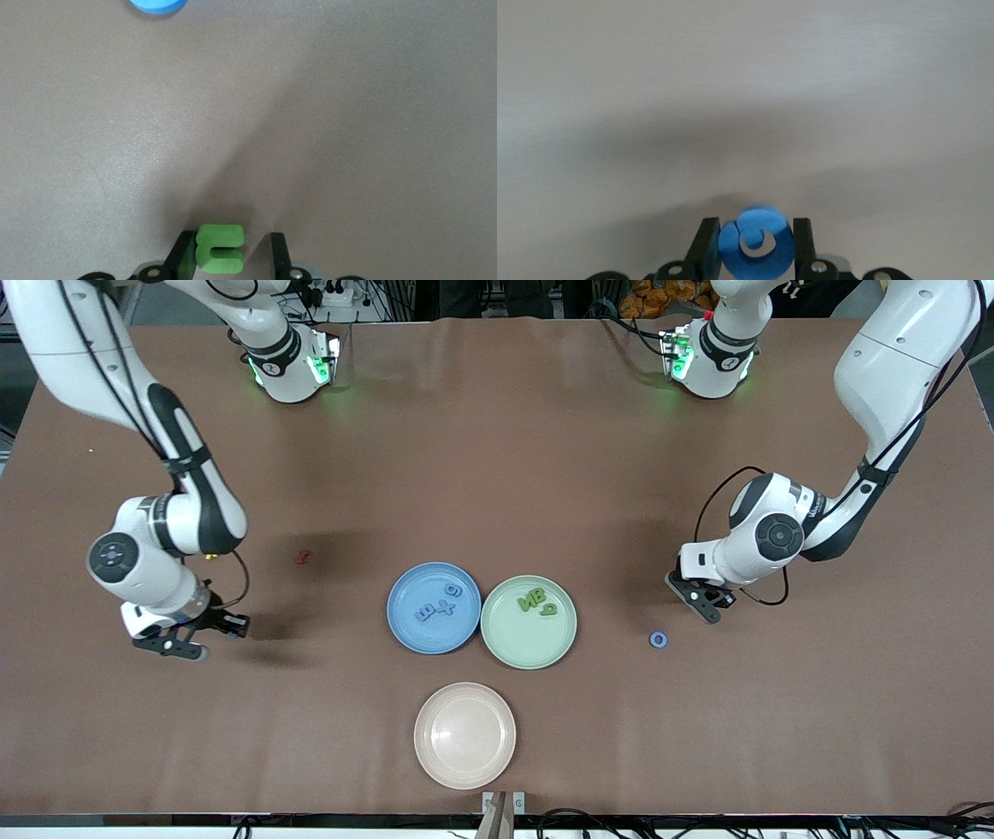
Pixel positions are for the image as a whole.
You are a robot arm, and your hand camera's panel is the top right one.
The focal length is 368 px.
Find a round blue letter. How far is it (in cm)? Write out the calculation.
Location: (756, 245)
Edges: (723, 264), (791, 230)
Apparent size = √((791 - 723)² + (264 - 230)²) = 76 px
Real size ≈ 3.1 cm
Depth = focal length × real size / apparent size = 368 × 3.1 / 76 = 15.0 cm
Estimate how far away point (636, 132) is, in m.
0.201
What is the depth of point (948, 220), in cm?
20.6
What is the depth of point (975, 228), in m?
0.206
